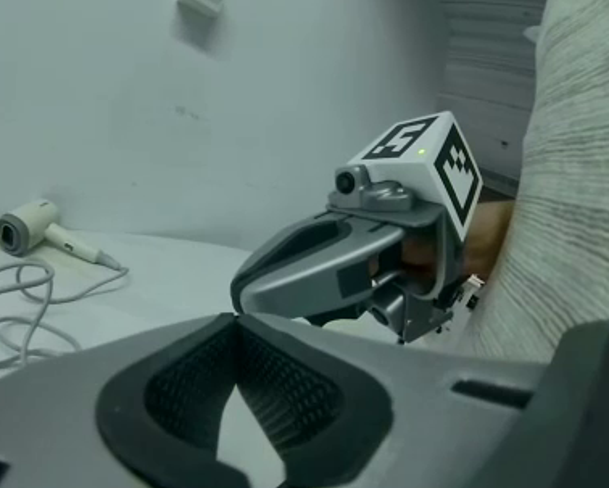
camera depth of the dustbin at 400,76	No dustbin visible.
